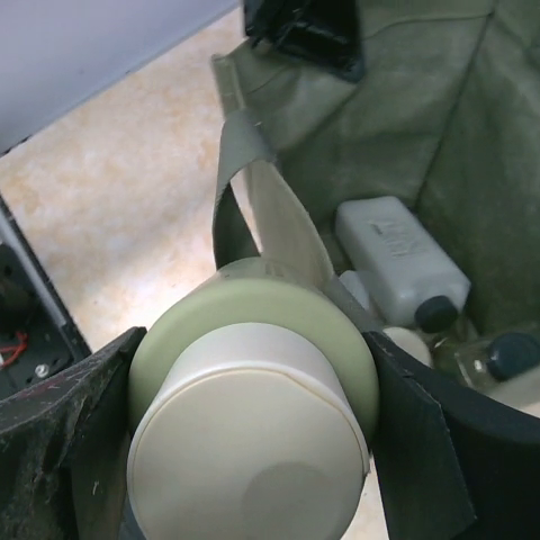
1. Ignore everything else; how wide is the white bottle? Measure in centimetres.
Roughly 8.3 cm.
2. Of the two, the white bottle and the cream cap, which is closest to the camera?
The cream cap.
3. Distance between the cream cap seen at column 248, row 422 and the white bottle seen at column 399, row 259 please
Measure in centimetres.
Roughly 35.6 cm.
